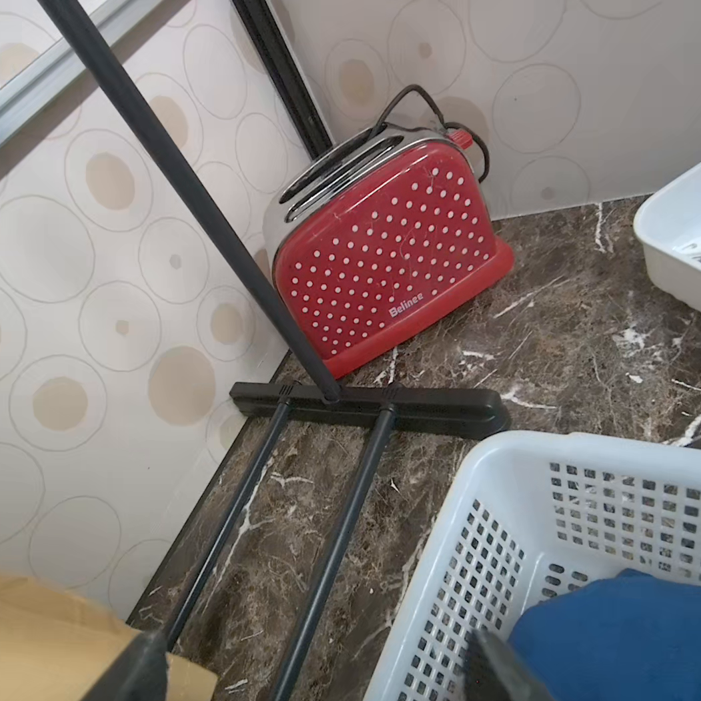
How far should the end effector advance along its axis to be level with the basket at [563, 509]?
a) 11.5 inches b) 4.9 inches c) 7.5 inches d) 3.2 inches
c
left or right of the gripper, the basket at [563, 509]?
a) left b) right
b
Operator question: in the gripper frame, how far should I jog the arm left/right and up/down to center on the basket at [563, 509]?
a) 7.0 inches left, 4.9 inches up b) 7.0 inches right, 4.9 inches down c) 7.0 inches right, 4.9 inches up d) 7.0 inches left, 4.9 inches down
b
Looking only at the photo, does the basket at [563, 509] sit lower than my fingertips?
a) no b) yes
a
